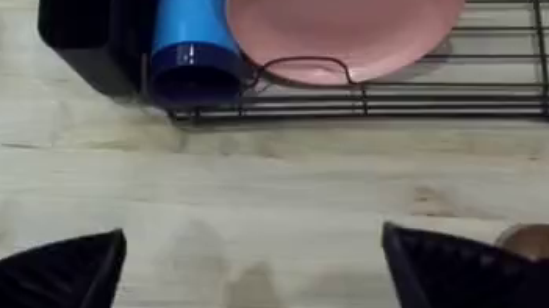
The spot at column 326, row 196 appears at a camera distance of 50.2 cm.
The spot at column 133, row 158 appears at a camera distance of 50.8 cm.
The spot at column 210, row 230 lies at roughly 49.1 cm from the camera.
